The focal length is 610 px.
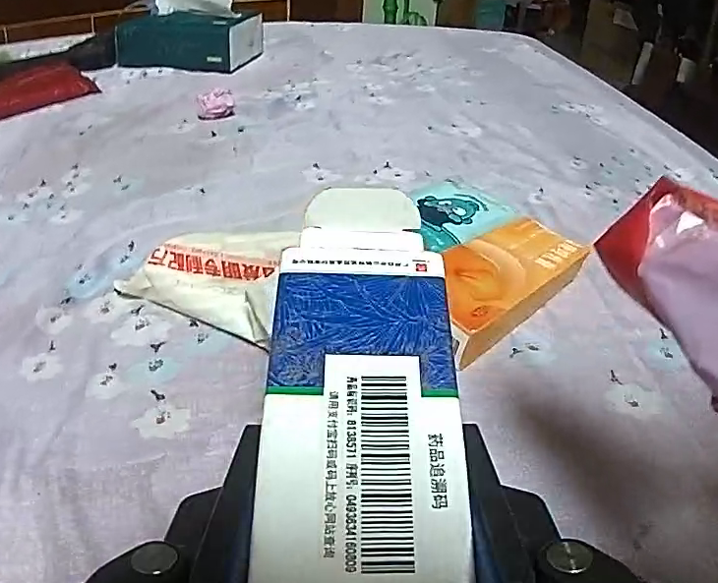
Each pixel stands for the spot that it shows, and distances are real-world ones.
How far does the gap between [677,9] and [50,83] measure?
10.518 feet

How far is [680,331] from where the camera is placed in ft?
0.421

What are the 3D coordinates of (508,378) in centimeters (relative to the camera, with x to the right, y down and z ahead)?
(6.2, 3.7, 24.7)

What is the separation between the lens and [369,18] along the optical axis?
1301 mm

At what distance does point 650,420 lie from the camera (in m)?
0.228

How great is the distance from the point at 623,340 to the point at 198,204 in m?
0.250

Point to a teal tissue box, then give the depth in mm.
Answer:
(190, 40), 567 mm

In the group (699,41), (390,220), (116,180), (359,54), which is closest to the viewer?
(390,220)

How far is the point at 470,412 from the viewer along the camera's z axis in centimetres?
23.1

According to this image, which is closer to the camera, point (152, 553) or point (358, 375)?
point (152, 553)

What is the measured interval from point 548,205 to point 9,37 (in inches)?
44.93

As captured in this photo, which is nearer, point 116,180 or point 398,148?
point 116,180

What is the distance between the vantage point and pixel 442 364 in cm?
10.8

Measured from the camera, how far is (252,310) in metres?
0.256

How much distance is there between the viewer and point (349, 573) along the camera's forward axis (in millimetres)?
82

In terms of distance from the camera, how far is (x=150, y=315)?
0.270m

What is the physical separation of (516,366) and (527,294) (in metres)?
0.032

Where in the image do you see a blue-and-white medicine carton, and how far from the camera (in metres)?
[362, 468], 0.094 metres

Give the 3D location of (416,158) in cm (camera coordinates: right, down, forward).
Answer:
(4.1, -9.5, 42.4)
